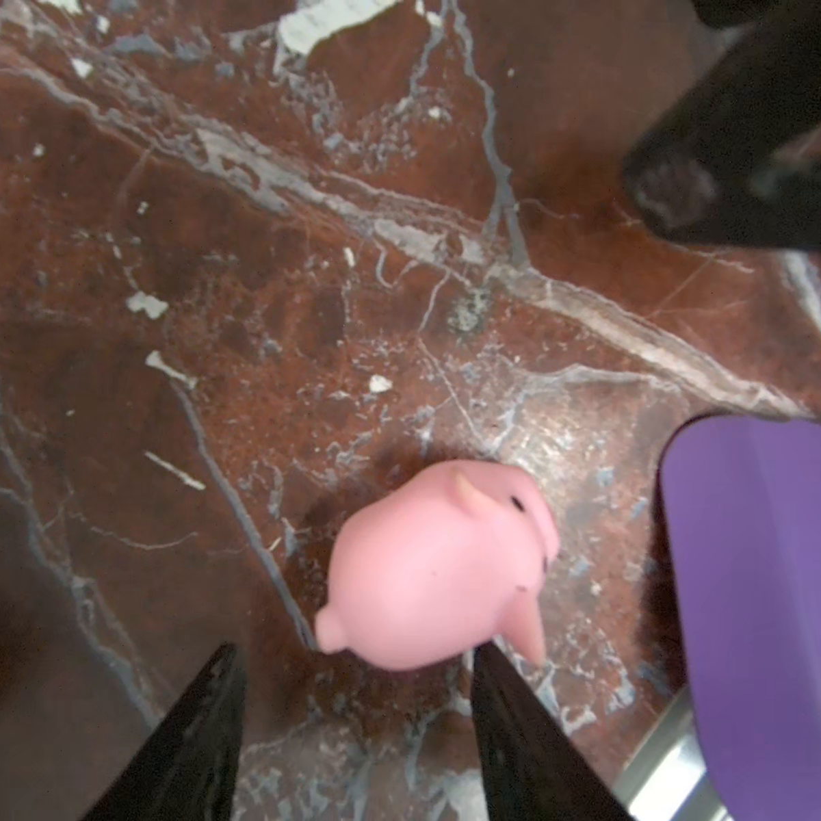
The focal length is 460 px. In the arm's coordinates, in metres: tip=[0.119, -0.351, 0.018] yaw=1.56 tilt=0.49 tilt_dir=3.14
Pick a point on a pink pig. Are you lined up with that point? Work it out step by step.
Pink pig: at (435, 568)
Where the gripper would land: (353, 647)
Error right in the image ≈ 0.014 m
Error up in the image ≈ 0.025 m
Image right, in the arm's axes = (cos(yaw), sin(yaw)) = (cos(1.56), sin(1.56)) = (0.011, 1.000)
Image up, in the arm's axes = (-sin(yaw), cos(yaw)) = (-1.000, 0.011)
Move = error right × image right + error up × image up = 0.014 × (0.011, 1.000) + 0.025 × (-1.000, 0.011) = (-0.025, 0.014) m
Goal = tip + move = (0.119, -0.351) + (-0.025, 0.014) = (0.094, -0.337) m
Distance to move = √((-0.025)² + 0.014²) = 0.029 m
Lined up (within 0.02 m)? 0.029 ≥ 0.02, so no
